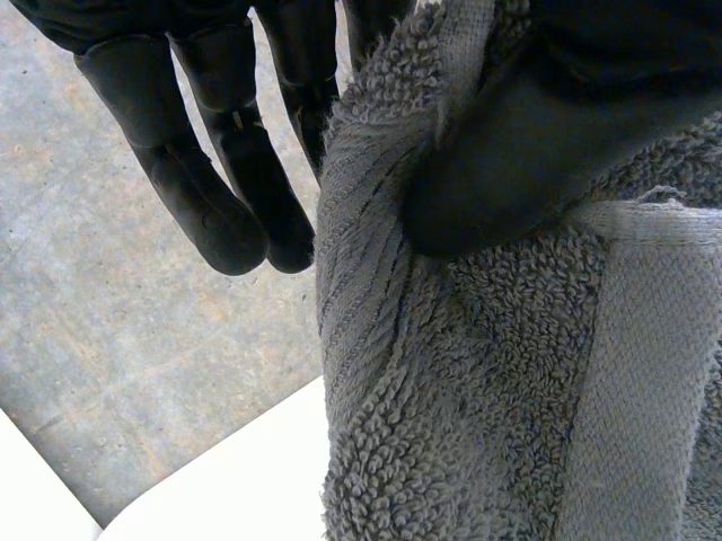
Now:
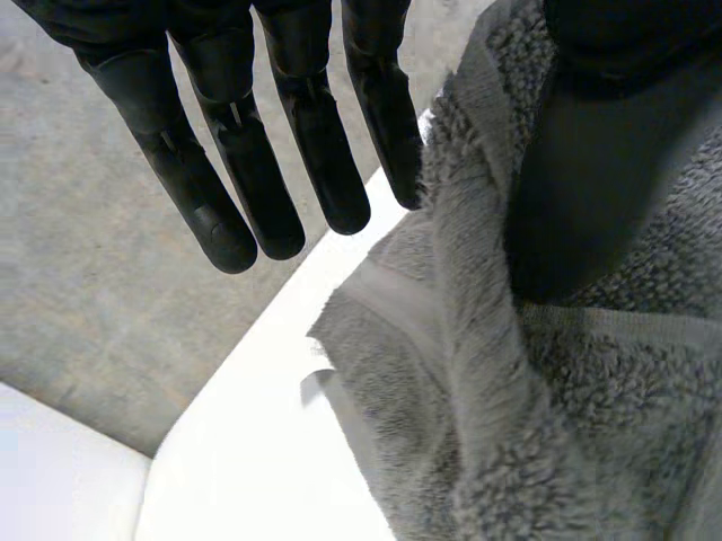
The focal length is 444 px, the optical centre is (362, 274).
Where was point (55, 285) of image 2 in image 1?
[83, 311]
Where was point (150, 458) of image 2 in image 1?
[101, 527]
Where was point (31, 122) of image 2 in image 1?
[127, 153]
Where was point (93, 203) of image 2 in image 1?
[151, 243]
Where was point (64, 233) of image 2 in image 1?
[113, 264]
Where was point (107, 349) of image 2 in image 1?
[106, 392]
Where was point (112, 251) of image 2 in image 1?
[150, 295]
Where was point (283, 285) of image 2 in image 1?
[307, 383]
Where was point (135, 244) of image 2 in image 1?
[176, 294]
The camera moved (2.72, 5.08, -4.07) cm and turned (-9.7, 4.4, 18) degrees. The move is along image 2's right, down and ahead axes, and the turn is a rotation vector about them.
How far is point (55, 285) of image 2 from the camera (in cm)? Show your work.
Same point in image 1: (83, 311)
Lens distortion: small
Without the rotation = (83, 311) rotated by (9.7, -4.4, -18) degrees = (53, 330)
Shift in y = 330 − 285 = 45 px
Pixels from centre = 330 − 274 = 56 px
Depth = (focal length × move down − pixels from centre × move ahead) ÷ shift = (444 × 5.08 − 56 × (-4.07)) ÷ 45 = (2255.52 − (-227.92)) ÷ 45 = 2483.44 ÷ 45 = 55.2 cm
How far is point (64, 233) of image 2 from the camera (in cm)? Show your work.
Same point in image 1: (113, 264)
Lens distortion: small
Without the rotation = (113, 264) rotated by (9.7, -4.4, -18) degrees = (63, 275)
Shift in y = 275 − 233 = 42 px
Pixels from centre = 275 − 274 = 1 px
Depth = (focal length × move down − pixels from centre × move ahead) ÷ shift = (444 × 5.08 − 1 × (-4.07)) ÷ 42 = (2255.52 − (-4.07)) ÷ 42 = 2259.59 ÷ 42 = 53.8 cm
